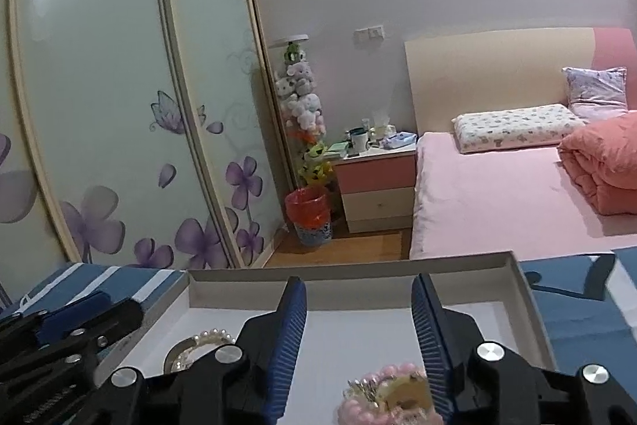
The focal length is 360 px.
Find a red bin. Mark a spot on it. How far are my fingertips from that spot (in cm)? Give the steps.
Where the fingertips would meet: at (362, 294), depth ≈ 12.9 cm
Red bin: at (308, 216), depth ≈ 194.3 cm
Ahead = object depth - fingertip depth = 194.3 - 12.9 = 181.4 cm
Right of the fingertips ≈ -27.8 cm
Down from the fingertips ≈ 8.1 cm
Distance = sqrt(ahead^2 + right^2 + down^2) = sqrt(181.4^2 + (-27.8)^2 + 8.1^2) = 183.7 cm
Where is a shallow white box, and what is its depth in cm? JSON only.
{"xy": [529, 300], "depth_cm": 22.3}
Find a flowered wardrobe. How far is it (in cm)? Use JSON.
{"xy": [86, 97], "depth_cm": 89.7}
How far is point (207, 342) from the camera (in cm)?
27.2
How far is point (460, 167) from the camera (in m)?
1.47
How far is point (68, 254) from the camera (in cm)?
75.7
